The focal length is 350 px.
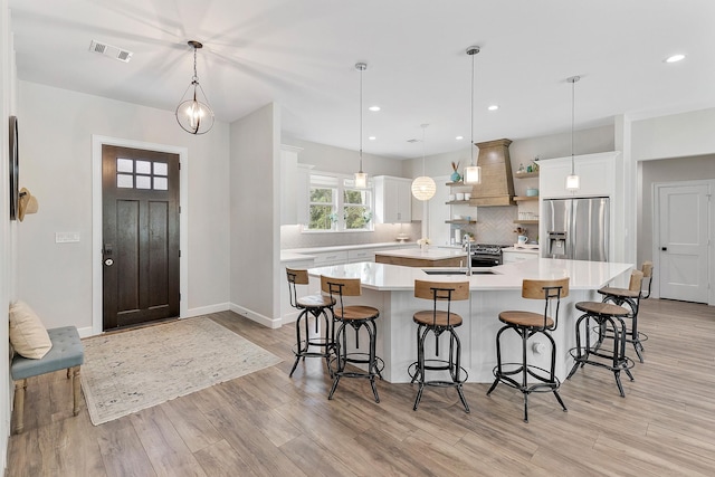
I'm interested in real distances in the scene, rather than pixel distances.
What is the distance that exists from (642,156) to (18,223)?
8.37 metres

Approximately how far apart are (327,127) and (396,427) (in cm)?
473

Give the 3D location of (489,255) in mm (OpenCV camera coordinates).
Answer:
(2469, 313, 6480)

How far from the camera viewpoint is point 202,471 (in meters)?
2.03

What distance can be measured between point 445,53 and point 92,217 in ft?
14.9

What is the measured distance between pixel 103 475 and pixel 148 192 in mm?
3723

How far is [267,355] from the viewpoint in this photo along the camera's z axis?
3734 millimetres

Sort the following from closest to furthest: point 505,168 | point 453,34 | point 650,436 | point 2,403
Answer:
point 2,403, point 650,436, point 453,34, point 505,168

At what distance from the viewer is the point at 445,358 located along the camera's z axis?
3.11 meters

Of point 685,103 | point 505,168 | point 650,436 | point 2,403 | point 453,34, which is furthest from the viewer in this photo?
point 505,168

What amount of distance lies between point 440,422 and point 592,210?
4.53 m

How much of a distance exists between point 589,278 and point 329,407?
8.45 ft

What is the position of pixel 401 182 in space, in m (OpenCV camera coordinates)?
(1.04, -1.31, 8.16)

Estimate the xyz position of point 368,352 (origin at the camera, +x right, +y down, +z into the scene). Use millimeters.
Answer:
(101, 1081, 3295)

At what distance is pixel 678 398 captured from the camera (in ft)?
9.23

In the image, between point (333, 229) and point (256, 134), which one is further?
point (333, 229)

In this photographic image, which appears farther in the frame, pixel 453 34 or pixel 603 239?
pixel 603 239

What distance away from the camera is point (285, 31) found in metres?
2.95

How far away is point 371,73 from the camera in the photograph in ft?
12.4

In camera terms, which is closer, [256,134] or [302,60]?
[302,60]

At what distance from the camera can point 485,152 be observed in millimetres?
6848

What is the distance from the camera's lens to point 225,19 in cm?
276

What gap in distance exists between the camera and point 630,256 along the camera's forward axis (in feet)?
18.1
